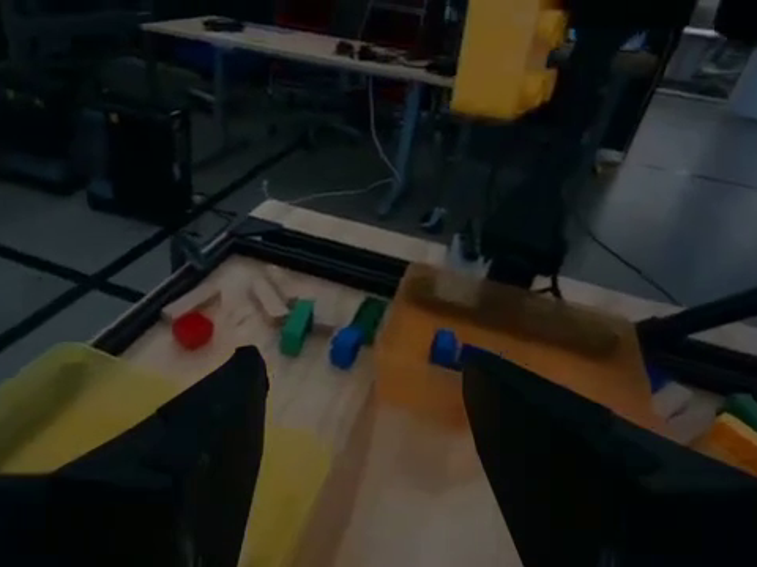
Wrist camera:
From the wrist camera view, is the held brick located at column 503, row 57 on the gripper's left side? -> no
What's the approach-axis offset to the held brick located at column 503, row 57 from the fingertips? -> Estimated 64 millimetres.
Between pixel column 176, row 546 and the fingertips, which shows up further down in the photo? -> In the photo, pixel column 176, row 546 appears further down.
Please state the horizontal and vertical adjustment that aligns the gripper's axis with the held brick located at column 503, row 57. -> Go 41 millimetres right and 68 millimetres up.
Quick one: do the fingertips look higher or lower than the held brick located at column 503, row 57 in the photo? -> In the photo, the fingertips appear lower than the held brick located at column 503, row 57.
